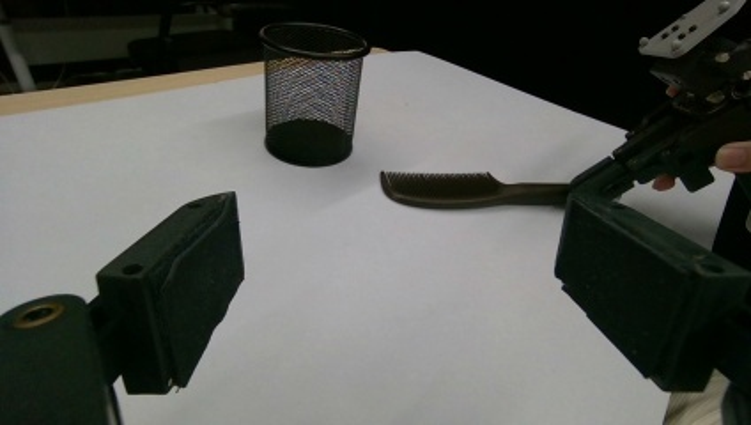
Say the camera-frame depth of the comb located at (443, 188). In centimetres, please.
Somewhere near 33.5 centimetres.
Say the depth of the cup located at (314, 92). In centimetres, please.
Somewhere near 30.2 centimetres.
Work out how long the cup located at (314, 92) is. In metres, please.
around 0.127 metres
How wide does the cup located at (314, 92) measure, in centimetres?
It measures about 7.6 centimetres.
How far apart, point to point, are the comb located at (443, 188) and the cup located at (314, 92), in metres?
Somewhere around 0.134 metres.
